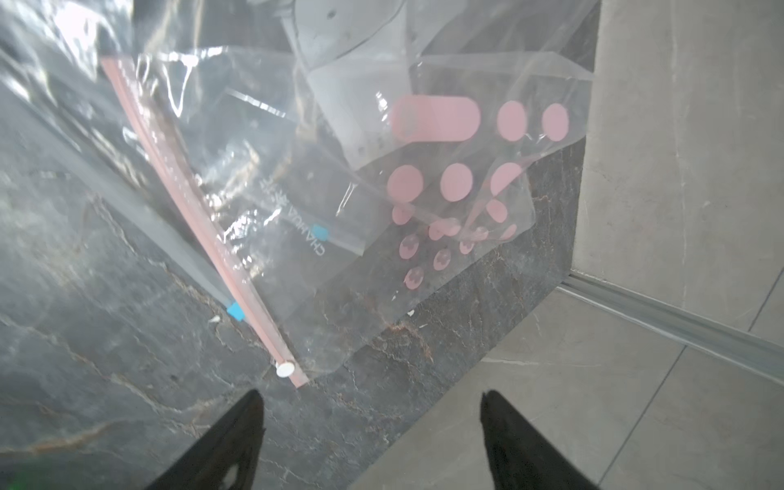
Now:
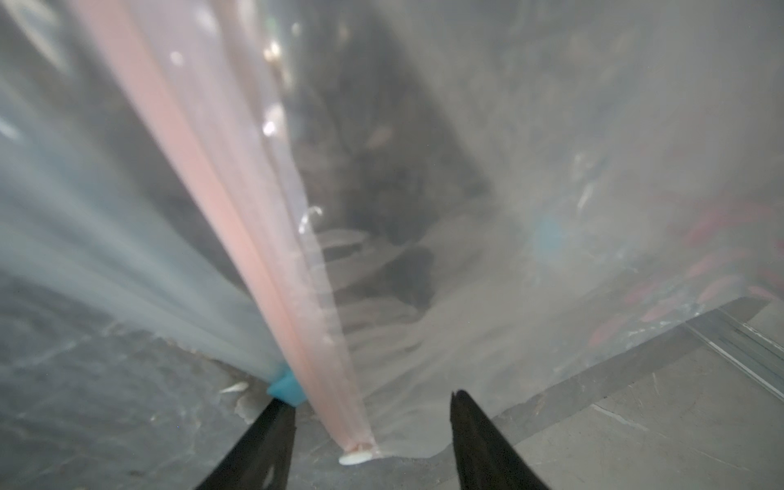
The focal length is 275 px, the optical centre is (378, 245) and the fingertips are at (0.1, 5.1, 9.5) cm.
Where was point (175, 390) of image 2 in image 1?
[191, 319]
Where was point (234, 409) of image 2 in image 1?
[215, 334]
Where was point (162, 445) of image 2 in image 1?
[185, 357]
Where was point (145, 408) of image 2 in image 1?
[180, 329]
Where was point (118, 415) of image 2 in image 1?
[169, 333]
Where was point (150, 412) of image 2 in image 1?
[181, 332]
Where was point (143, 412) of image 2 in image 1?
[179, 332]
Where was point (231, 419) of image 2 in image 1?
[215, 341]
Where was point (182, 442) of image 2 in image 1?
[194, 356]
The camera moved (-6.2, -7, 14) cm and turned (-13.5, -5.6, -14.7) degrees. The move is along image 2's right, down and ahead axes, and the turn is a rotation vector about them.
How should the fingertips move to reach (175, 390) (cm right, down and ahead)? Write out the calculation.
Same point in image 1: (191, 319)
Lens distortion: small
With the camera's turn undone = (191, 319) rotated by (13.5, 5.6, 14.7) degrees = (227, 208)
Parallax in y = 208 - 390 = -182 px
Pixels from centre = 208 - 245 = -37 px
Depth = (focal length * move down - pixels from centre * move ahead) / parallax = (275 * (-7) - (-37) * 14) / (-182) = (-1925 - (-518)) / (-182) = -1407 / (-182) = 7.7 cm
Right of the camera: about -5.7 cm
Down from the camera: about 3.8 cm
From the fingertips = (right, down, depth) - fingertips = (-5.7, 3.8, 7.7) - (0.1, 5.1, 9.5) = (-5.8, -1.3, -1.8) cm
Between the fingers? no
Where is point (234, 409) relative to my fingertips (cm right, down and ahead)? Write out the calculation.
Same point in image 1: (215, 334)
Lens distortion: small
With the camera's turn undone = (215, 334) rotated by (13.5, 5.6, 14.7) degrees = (246, 227)
Parallax in y = 227 - 409 = -182 px
Pixels from centre = 227 - 245 = -18 px
Depth = (focal length * move down - pixels from centre * move ahead) / parallax = (275 * (-7) - (-18) * 14) / (-182) = (-1925 - (-252)) / (-182) = -1673 / (-182) = 9.2 cm
Right of the camera: about -4.8 cm
Down from the camera: about 5.1 cm
From the fingertips = (right, down, depth) - fingertips = (-4.8, 5.1, 9.2) - (0.1, 5.1, 9.5) = (-4.9, 0.0, -0.3) cm
Between the fingers? maybe
